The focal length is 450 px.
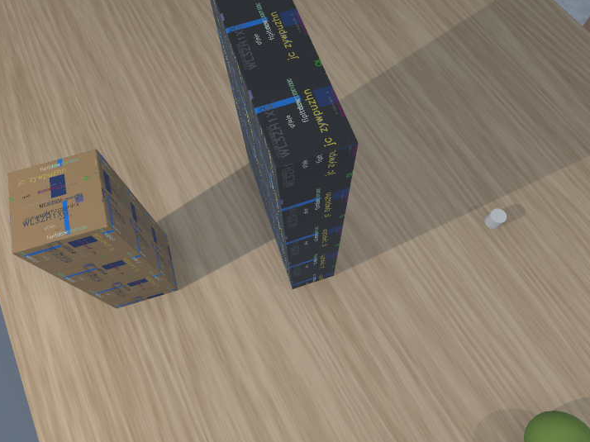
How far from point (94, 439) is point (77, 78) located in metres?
0.502

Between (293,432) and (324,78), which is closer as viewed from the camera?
(324,78)

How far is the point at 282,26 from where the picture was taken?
1.024 ft

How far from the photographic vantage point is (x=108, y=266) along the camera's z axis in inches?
16.64

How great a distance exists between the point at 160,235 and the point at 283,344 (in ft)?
0.636

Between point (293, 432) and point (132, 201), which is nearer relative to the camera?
point (132, 201)

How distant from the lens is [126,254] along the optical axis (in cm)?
41.0

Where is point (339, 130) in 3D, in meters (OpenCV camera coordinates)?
(0.027, -0.055, 0.278)

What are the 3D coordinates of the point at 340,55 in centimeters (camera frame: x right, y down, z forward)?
(6.7, -24.7, 67.8)

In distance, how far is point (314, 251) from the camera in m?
0.438

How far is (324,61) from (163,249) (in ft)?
1.199

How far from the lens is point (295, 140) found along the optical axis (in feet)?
0.908

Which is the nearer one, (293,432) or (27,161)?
(293,432)

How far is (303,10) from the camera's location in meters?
0.715

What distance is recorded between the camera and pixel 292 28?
0.311m

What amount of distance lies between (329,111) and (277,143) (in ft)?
0.129

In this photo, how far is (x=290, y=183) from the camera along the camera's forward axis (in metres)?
0.294
